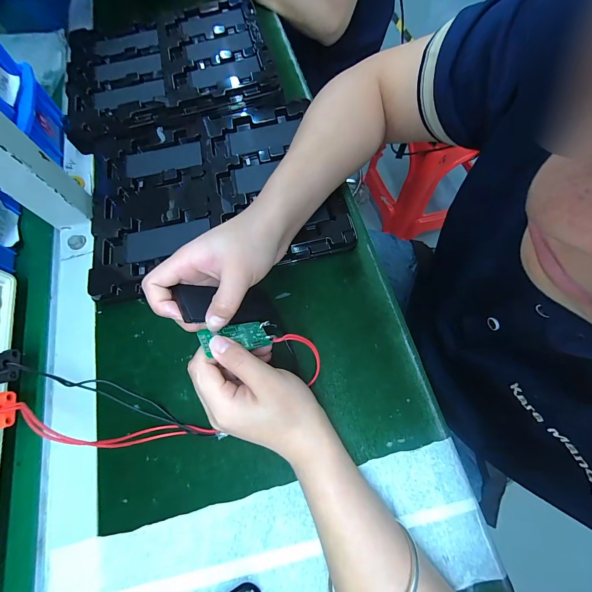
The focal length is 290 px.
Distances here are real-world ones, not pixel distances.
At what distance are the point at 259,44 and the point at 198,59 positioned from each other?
87 millimetres

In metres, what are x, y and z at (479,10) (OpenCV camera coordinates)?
(0.138, -0.216, 0.220)

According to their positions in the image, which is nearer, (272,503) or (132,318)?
(272,503)

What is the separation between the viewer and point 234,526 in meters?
0.23

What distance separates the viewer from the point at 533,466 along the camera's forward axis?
22.4cm

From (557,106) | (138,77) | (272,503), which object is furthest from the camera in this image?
(138,77)

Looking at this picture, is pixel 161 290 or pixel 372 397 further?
pixel 372 397

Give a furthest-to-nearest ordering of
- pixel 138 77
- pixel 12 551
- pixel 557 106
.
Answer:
pixel 138 77
pixel 12 551
pixel 557 106

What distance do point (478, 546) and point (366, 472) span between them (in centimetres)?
9.0

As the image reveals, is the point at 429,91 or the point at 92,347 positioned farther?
the point at 92,347

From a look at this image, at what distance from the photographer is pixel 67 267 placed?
0.33 metres

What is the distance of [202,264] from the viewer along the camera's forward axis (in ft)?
0.70

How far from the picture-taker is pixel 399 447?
0.24m

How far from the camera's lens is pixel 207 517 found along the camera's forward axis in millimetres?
236

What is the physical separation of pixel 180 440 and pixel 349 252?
0.24 metres

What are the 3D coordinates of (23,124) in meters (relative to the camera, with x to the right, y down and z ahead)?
(-0.311, -0.196, 0.332)

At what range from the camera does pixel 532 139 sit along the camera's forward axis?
0.678 ft

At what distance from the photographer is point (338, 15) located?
0.47 metres

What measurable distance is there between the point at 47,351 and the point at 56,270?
0.09m

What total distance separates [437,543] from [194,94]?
526 mm

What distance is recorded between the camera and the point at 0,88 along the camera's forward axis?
1.035 ft

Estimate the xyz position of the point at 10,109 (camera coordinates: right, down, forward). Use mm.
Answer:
(-314, -205, 320)

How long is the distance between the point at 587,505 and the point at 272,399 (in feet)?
0.68
